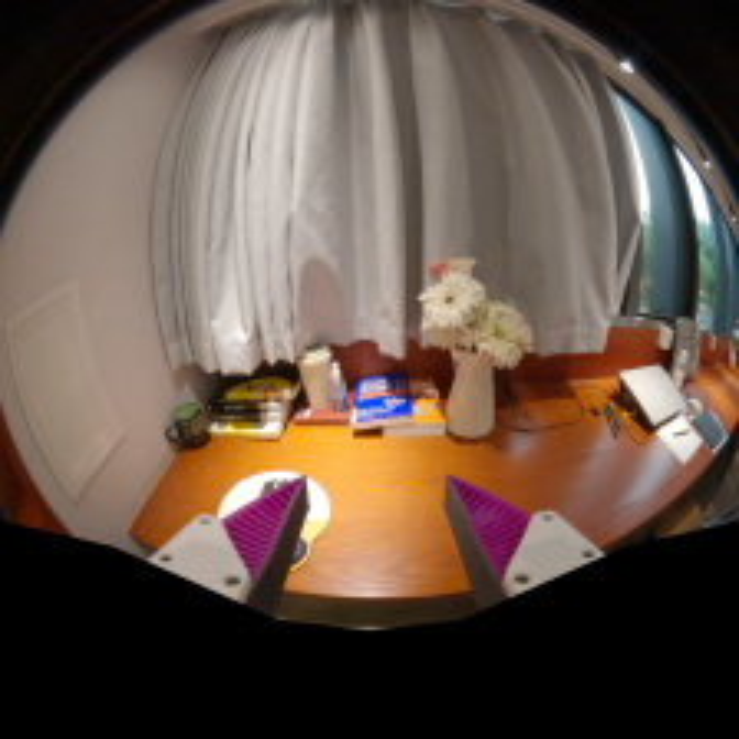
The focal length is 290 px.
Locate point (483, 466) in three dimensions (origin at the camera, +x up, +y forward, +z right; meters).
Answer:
(-0.210, 0.559, 0.242)

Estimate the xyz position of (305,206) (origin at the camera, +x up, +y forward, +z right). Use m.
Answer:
(0.332, 0.514, -0.133)

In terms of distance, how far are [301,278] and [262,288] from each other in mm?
88

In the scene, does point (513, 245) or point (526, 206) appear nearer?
point (526, 206)

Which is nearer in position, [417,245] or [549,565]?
[549,565]

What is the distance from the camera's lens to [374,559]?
0.395 meters

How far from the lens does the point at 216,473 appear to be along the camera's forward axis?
577mm

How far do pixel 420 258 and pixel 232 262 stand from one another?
16.52 inches

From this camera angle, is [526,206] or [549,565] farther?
[526,206]

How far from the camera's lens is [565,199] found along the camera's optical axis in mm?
473

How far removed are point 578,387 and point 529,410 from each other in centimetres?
27.0

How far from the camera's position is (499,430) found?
2.159ft

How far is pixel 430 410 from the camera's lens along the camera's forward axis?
0.700m

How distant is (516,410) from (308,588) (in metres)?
0.670

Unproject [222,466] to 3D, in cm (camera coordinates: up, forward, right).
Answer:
(-23.5, 59.8, -35.3)

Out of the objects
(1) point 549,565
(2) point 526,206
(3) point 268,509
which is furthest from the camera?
(2) point 526,206

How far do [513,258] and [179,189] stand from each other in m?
0.871

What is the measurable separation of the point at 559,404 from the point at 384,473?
22.21 inches

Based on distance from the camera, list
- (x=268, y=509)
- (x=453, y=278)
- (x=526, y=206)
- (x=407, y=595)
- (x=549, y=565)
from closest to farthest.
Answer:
1. (x=549, y=565)
2. (x=268, y=509)
3. (x=407, y=595)
4. (x=453, y=278)
5. (x=526, y=206)

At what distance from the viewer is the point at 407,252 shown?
1.975ft

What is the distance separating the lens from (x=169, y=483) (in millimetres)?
532

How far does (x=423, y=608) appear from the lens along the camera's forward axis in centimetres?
78.5

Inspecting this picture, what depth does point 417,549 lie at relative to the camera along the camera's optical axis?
0.406 metres
